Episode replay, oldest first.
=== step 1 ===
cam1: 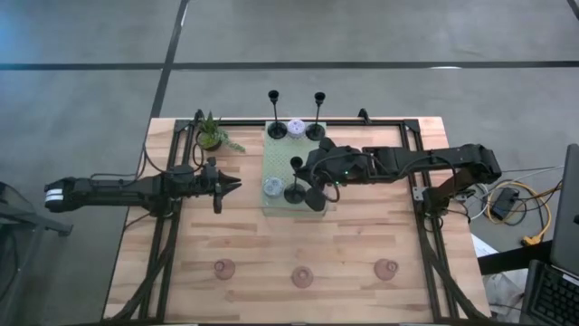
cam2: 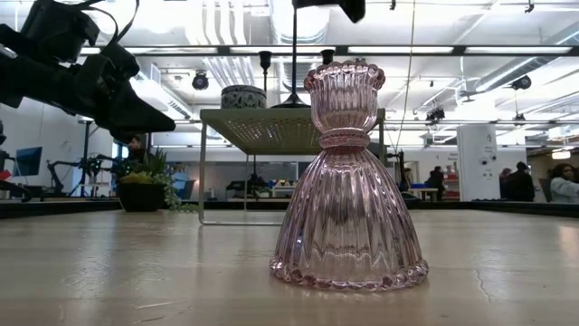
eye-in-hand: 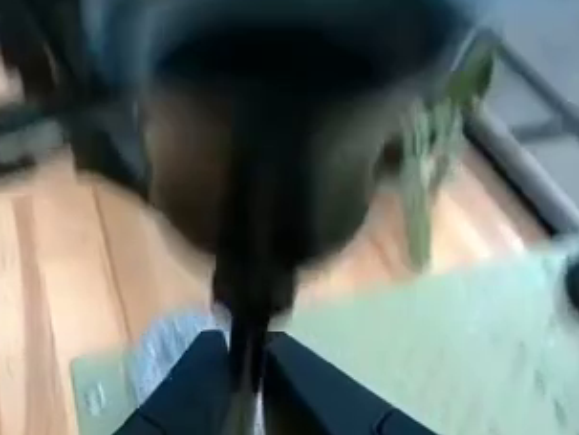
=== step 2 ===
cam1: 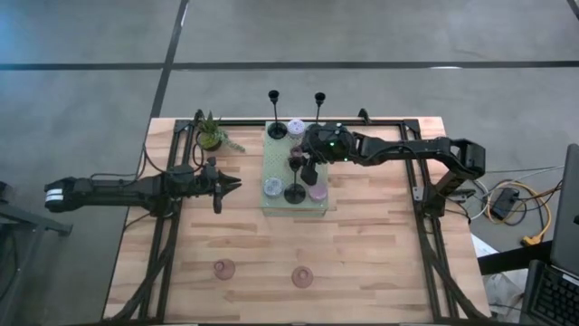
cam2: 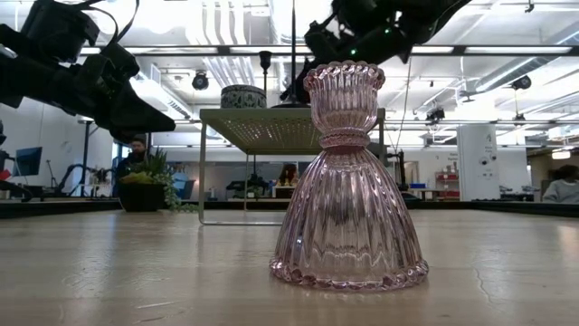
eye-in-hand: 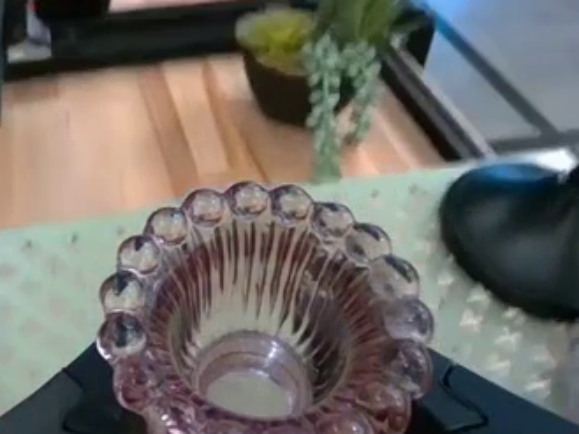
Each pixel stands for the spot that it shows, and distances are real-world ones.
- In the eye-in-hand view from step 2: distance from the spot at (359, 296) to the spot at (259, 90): 15.5 inches
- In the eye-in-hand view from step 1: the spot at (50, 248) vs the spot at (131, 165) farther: the spot at (50, 248)
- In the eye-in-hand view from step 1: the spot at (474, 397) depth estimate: 11.4 inches
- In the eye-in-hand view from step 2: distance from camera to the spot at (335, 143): 16.9 inches
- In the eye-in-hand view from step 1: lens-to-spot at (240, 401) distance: 3.5 inches
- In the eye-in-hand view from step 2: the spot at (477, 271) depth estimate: 7.8 inches
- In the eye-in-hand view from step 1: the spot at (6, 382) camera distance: 15.9 inches
